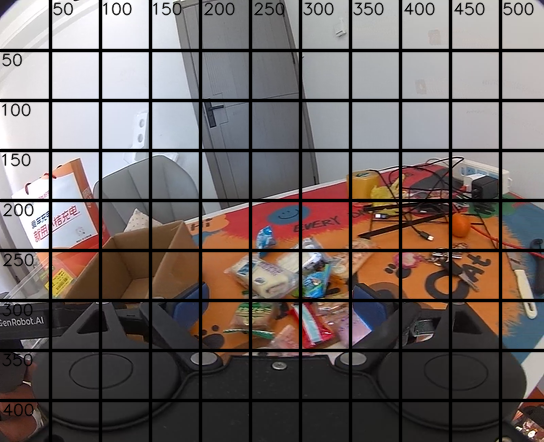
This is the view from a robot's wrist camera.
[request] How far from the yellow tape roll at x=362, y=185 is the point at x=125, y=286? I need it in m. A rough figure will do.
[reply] 0.5
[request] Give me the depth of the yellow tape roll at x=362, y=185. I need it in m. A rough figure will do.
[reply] 0.5
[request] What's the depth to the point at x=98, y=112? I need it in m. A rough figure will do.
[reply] 1.5
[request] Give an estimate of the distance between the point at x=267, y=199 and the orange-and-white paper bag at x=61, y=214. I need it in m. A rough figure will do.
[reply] 0.5
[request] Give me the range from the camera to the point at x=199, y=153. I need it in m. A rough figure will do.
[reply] 1.9
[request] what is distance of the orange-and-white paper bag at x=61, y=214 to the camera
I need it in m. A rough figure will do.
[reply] 0.4
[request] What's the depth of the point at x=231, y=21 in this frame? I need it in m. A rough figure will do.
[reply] 1.5
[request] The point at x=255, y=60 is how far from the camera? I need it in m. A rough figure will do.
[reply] 1.7
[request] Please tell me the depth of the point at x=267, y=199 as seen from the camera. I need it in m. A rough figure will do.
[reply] 0.7
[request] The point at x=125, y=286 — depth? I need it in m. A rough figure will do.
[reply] 0.4
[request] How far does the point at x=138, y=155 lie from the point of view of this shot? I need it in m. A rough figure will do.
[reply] 1.7
